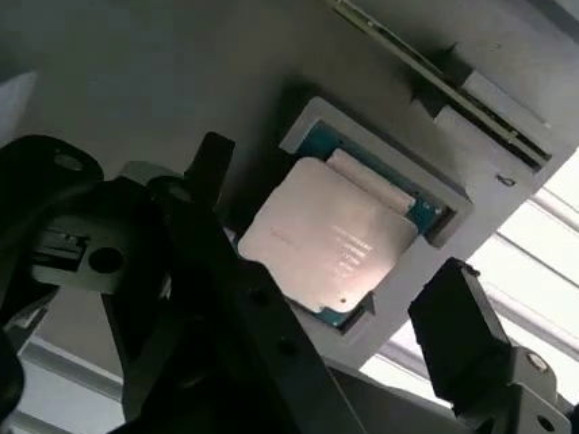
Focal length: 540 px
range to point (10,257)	3 in.
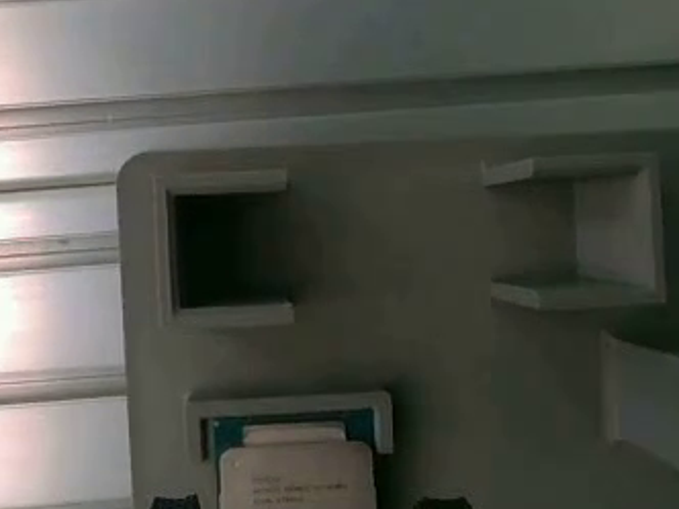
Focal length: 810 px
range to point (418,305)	10 in.
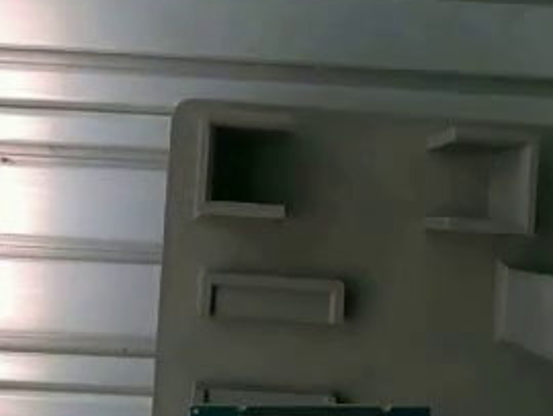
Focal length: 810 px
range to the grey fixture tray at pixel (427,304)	13 in.
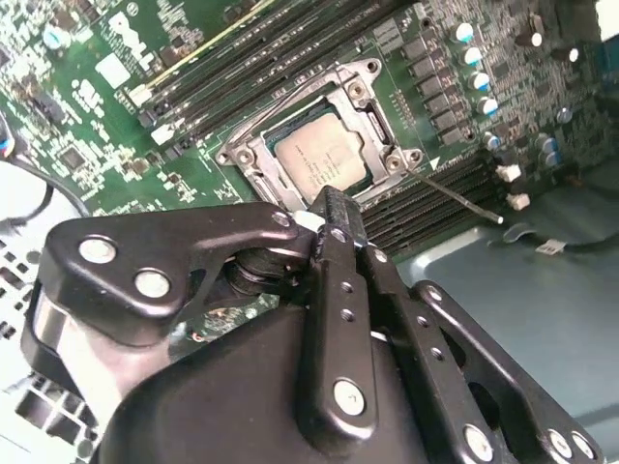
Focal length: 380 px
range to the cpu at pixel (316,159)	8 in.
